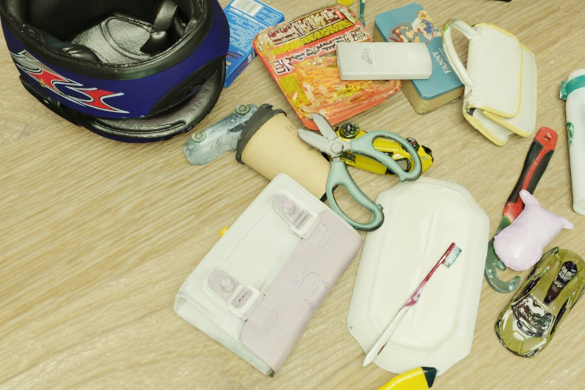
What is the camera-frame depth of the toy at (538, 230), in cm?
80.8
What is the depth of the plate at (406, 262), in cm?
78.1
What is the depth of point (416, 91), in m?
0.907
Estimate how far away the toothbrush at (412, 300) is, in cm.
73.4
